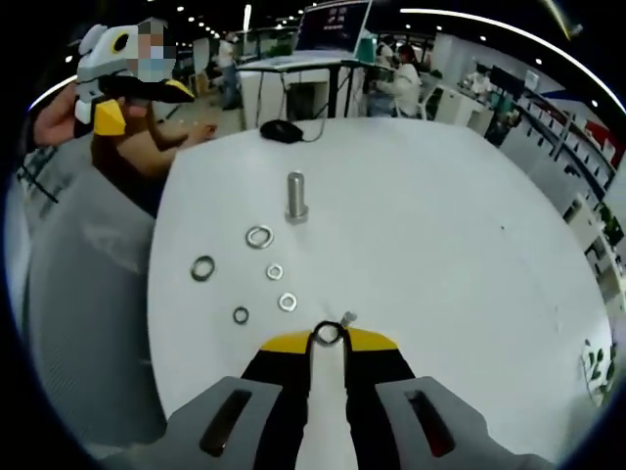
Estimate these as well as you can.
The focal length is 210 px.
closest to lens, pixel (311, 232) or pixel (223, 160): Pixel (311, 232).
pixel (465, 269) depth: 0.237 m.
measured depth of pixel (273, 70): 0.363 m.
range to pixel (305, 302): 0.207 m.
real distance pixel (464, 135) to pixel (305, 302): 0.862 m.
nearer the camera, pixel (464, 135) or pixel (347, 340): Pixel (347, 340).
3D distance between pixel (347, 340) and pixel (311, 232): 0.183 m.
